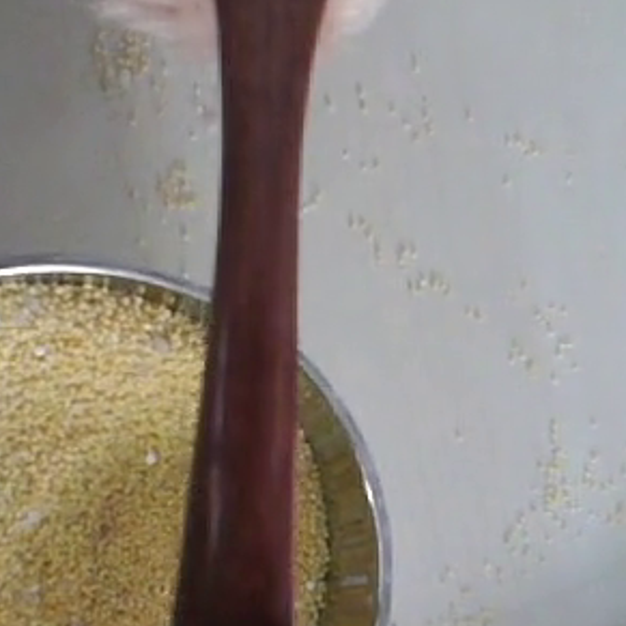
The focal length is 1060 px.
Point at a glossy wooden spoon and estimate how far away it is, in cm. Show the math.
Pixel: (231, 620)
Edges: (193, 455), (292, 461)
Size in the image = sqrt((292 - 193)**2 + (461 - 455)**2) = 99 px
Physical size ~ 1.0 cm
Depth = focal length * physical size / size in the image = 1060 * 1.0 / 99 = 10.7 cm
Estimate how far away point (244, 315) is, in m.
0.111
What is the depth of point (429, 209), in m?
0.277
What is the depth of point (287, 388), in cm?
11.1
